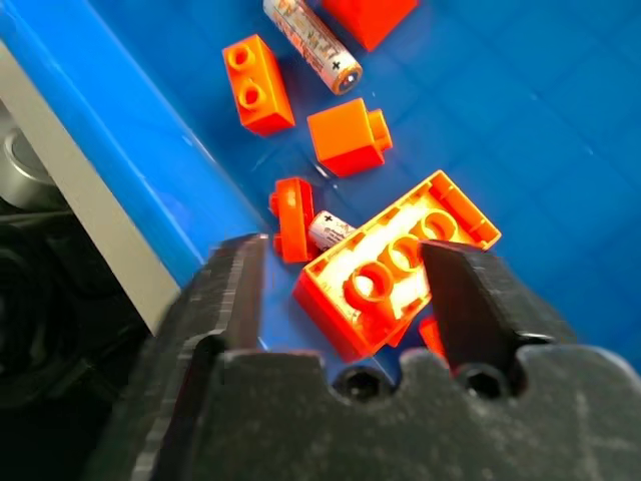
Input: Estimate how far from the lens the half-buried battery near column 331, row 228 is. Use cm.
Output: It's about 14.5cm away.
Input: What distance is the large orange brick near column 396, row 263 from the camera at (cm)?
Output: I'd estimate 12.5cm.
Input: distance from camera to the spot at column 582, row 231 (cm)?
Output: Around 13.4cm.
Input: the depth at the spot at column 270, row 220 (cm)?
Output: 16.5cm from the camera.
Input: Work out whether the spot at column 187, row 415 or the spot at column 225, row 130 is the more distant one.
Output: The spot at column 225, row 130 is further away.
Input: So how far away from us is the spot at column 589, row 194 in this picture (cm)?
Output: 13.4cm.
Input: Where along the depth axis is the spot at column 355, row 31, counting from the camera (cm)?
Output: It's roughly 15.1cm from the lens.
